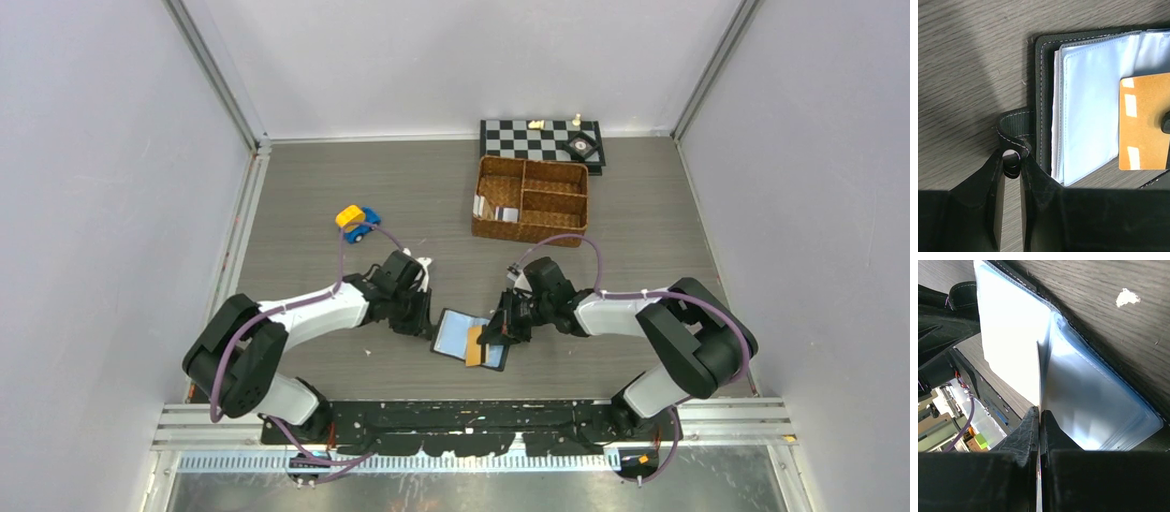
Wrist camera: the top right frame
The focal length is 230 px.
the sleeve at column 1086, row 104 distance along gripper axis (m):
0.020
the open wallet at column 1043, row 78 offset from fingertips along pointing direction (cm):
2.0
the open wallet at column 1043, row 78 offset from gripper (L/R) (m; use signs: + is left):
-0.019
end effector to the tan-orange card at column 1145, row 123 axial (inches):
1.0
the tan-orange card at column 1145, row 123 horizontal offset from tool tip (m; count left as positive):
-0.098
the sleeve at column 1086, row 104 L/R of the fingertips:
right
